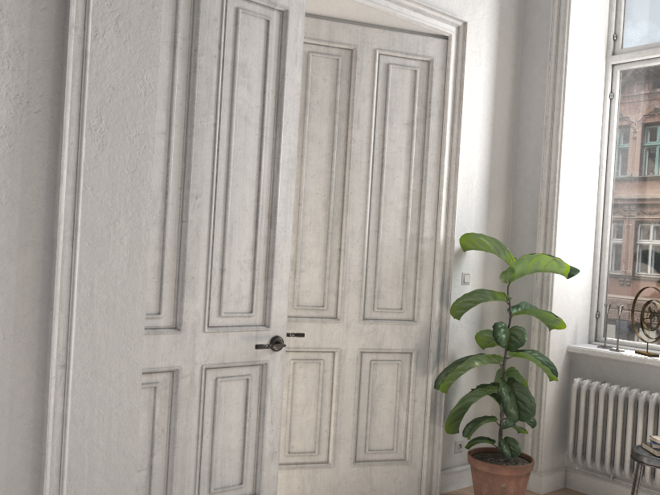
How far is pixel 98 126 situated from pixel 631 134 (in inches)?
134

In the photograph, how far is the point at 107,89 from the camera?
9.89ft

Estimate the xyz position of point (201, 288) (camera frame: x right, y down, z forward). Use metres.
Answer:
(-0.60, 0.19, 3.34)

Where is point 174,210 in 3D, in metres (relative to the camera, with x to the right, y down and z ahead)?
(-0.71, -0.17, 3.26)

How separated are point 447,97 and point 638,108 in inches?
53.5

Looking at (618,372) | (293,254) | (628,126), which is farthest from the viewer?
(628,126)

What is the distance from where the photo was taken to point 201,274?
334cm

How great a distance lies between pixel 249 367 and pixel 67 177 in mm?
1267

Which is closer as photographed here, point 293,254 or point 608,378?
point 293,254

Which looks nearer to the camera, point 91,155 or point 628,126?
point 91,155

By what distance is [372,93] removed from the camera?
4212mm

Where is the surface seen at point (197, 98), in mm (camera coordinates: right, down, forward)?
(-606, -682, 3298)

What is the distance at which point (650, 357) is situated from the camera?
424 cm

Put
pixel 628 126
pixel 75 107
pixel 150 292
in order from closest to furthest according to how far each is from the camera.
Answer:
1. pixel 75 107
2. pixel 150 292
3. pixel 628 126

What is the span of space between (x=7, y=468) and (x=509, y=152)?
3475 millimetres

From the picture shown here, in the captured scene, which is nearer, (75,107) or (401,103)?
(75,107)

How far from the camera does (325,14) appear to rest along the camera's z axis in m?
4.12

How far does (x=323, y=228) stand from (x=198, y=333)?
113 cm

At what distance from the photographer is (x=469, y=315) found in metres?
4.55

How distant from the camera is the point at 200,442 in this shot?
11.1 feet

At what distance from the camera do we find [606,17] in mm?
4784

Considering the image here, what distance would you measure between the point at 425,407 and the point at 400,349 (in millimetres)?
398

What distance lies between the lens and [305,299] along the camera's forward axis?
4139 mm
